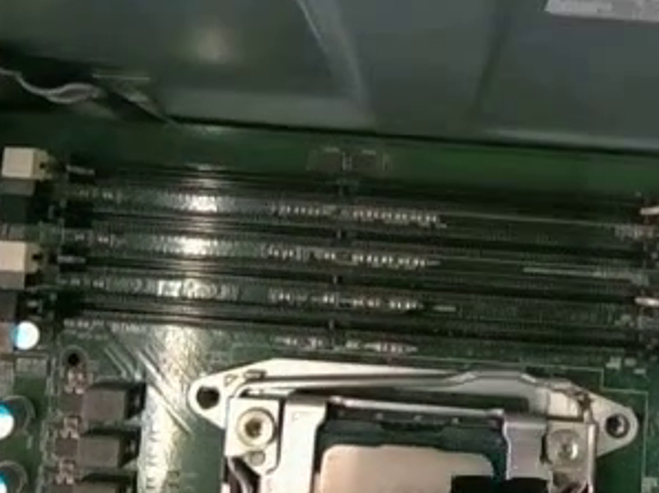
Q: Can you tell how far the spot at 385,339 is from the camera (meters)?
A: Somewhere near 0.204 meters.
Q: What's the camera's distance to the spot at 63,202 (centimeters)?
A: It's 20.5 centimeters away.
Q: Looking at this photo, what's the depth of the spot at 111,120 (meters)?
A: Close to 0.212 meters.
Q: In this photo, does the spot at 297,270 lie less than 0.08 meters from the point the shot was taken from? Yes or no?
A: no
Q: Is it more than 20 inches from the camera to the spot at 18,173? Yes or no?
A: no
